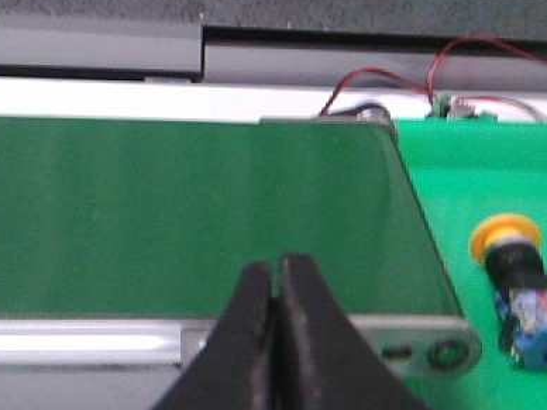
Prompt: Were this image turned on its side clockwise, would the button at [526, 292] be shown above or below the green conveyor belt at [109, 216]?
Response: below

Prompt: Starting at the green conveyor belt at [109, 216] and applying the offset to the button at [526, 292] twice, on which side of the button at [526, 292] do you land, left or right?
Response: right

